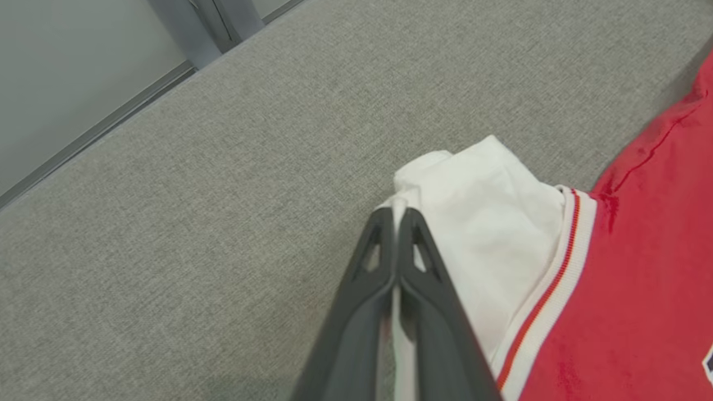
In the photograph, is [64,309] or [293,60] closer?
[64,309]

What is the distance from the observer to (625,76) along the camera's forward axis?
0.221m

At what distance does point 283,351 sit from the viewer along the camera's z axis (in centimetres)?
18.1

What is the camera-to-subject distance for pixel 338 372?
0.208 ft

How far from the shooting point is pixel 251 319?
18.6 centimetres

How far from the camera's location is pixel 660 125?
0.655 feet

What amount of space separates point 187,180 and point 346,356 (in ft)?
0.580

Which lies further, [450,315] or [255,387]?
[255,387]

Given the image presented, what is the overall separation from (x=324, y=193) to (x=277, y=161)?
32mm

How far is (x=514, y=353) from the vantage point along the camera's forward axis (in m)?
0.169

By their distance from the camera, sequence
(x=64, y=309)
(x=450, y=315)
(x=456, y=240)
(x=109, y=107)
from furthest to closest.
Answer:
(x=109, y=107) → (x=64, y=309) → (x=456, y=240) → (x=450, y=315)

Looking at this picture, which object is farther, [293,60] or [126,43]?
[126,43]

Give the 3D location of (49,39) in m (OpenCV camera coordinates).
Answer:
(-0.323, -0.169, 0.429)

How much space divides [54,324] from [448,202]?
0.191 m

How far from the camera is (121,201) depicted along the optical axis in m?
0.214

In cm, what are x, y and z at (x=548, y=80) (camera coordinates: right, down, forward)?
(11.0, -6.9, 22.2)

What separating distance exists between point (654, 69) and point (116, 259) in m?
0.313

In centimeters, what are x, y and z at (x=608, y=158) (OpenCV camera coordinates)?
(13.5, -2.3, 20.5)

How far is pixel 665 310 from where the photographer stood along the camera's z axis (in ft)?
0.583

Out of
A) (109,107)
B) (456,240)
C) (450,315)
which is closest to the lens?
(450,315)

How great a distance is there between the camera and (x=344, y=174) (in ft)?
0.683

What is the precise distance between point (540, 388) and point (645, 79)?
0.603 ft
